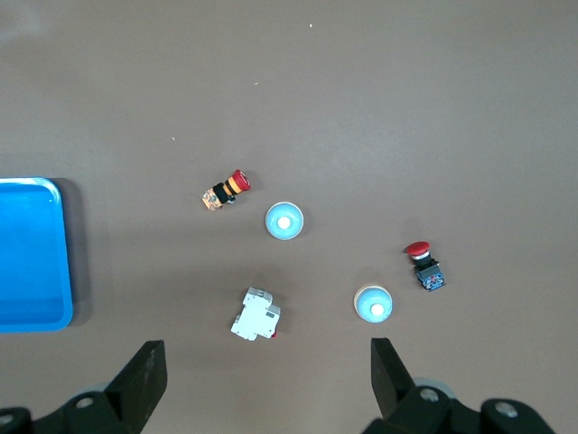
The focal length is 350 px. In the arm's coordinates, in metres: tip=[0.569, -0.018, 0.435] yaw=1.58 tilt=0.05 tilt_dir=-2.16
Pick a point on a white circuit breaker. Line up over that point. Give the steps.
White circuit breaker: at (257, 318)
Spot straight below the gripper: (292, 233)
Offset right in the image ≈ -0.059 m
Offset up in the image ≈ -0.143 m
Image right, in the arm's axes = (cos(yaw), sin(yaw)) = (cos(1.58), sin(1.58)) = (-0.009, 1.000)
Image up, in the arm's axes = (-sin(yaw), cos(yaw)) = (-1.000, -0.009)
Move = offset right × image right + offset up × image up = -0.059 × (-0.009, 1.000) + (-0.143) × (-1.000, -0.009) = (0.144, -0.058) m
Goal = tip + move = (0.569, -0.018) + (0.144, -0.058) = (0.713, -0.076) m
Length of the move = √(0.144² + (-0.058)²) = 0.155 m
Lined up before the move (within 0.02 m)? 0.155 ≥ 0.02, so no
